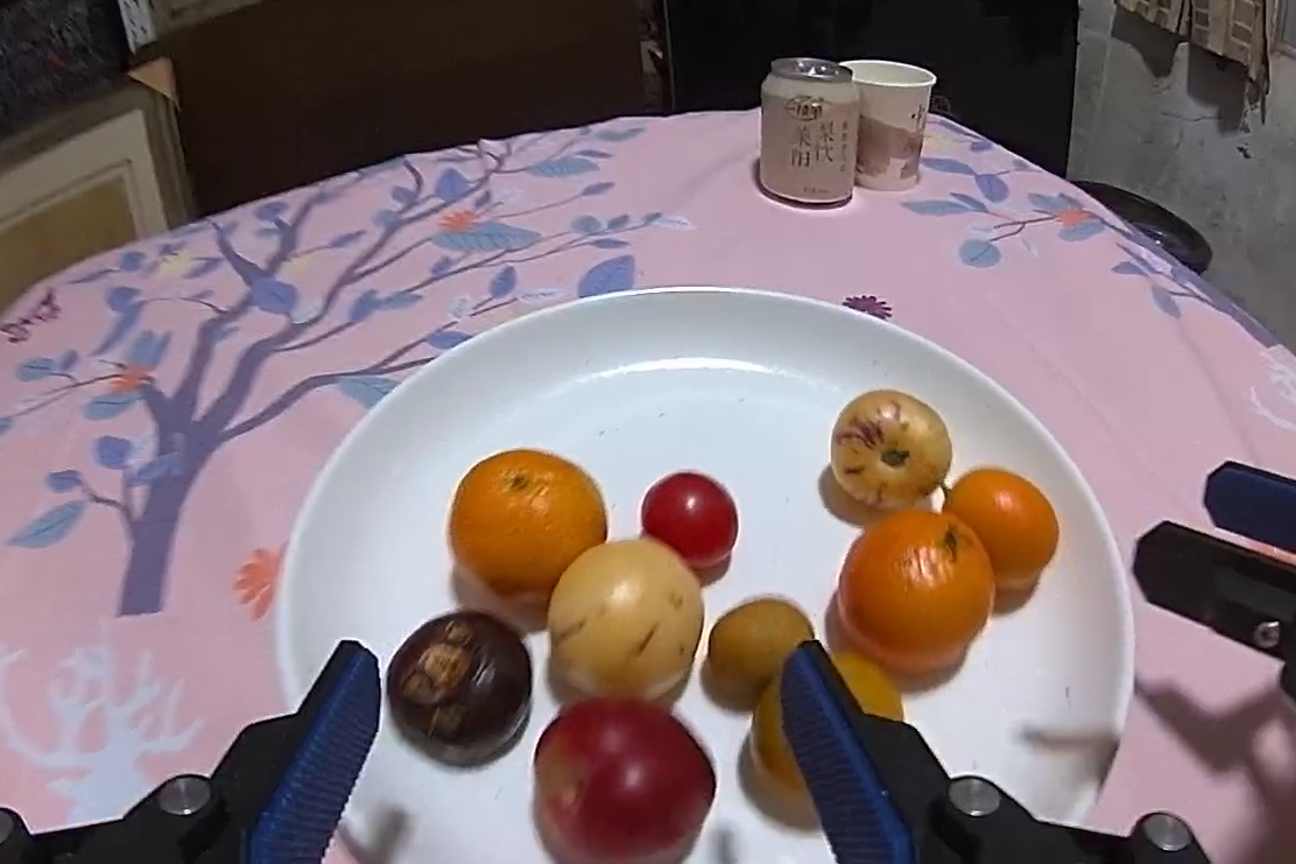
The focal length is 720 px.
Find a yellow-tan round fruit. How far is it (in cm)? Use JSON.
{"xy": [624, 609], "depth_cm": 17.4}
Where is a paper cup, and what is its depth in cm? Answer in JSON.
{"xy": [895, 92], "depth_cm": 38.8}
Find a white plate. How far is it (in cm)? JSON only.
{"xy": [636, 387], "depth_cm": 28.3}
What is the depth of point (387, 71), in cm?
105.9
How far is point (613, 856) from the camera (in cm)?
13.9
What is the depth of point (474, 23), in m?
1.045
